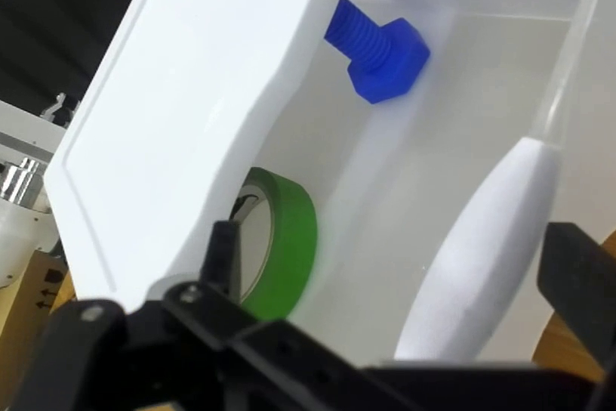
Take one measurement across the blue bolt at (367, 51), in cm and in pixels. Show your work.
Real size: about 5.7 cm
Opposite edges: (325, 34), (419, 74)
Apparent size = sqrt((419 - 325)^2 + (74 - 34)^2) = 102 px
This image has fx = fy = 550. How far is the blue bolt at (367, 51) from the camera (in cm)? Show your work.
Distance from the camera = focal length * real size / apparent size = 550 * 5.7 / 102 = 30.7 cm
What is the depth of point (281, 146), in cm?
34.3
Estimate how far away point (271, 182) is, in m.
0.334
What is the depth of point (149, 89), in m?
0.419
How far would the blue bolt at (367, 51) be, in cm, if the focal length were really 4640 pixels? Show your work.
Distance from the camera = focal length * real size / apparent size = 4640 * 5.7 / 102 = 259.3 cm
